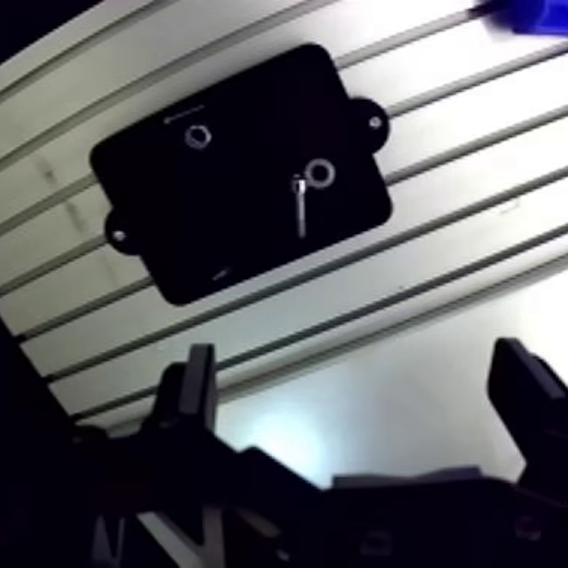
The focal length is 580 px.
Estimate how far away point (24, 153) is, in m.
0.451
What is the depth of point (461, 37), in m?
0.392
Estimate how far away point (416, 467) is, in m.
0.553
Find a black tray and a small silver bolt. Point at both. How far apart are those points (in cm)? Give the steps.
Black tray: pixel (206, 227), depth: about 45.5 cm
Small silver bolt: pixel (301, 207), depth: about 44.4 cm
Gap in the image plane: about 7.5 cm
Depth gap = 45.5 - 44.4 = 1.1 cm
Total distance = sqrt(gap in the image plane^2 + depth gap^2) = sqrt(7.5^2 + 1.1^2) = 7.6 cm
